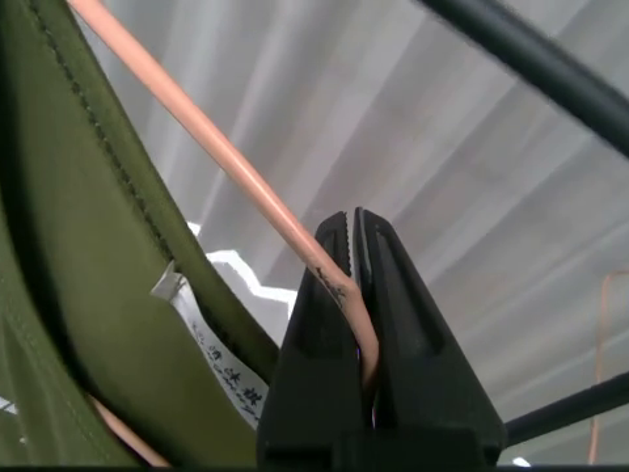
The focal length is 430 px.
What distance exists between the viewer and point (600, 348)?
1042mm

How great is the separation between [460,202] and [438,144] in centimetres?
14.8

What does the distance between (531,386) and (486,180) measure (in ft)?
2.205

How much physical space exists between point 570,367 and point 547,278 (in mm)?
303

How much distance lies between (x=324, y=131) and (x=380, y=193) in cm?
20.5

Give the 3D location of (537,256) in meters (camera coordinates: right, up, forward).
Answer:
(0.516, -0.047, 0.981)

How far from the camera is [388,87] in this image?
34.95 inches

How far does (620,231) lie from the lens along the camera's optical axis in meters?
0.872

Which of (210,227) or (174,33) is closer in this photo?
(174,33)

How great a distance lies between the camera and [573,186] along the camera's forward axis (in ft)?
2.818

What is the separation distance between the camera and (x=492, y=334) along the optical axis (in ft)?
3.844

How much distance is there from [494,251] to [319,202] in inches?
17.97

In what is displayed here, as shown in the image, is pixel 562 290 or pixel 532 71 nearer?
pixel 532 71

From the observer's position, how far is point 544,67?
0.844ft

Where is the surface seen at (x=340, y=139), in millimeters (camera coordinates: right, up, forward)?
(61, 229, 1012)

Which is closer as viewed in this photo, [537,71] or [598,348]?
[537,71]

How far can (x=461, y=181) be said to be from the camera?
37.37 inches

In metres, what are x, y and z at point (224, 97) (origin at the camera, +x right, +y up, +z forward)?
(-0.225, 0.348, 1.071)

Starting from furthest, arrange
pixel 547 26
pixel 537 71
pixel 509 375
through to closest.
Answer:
1. pixel 509 375
2. pixel 547 26
3. pixel 537 71

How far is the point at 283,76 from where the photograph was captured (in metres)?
0.973

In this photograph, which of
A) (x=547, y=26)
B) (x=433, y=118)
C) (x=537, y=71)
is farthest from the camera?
(x=433, y=118)

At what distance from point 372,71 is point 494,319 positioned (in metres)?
0.715

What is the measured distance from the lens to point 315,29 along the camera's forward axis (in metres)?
0.879
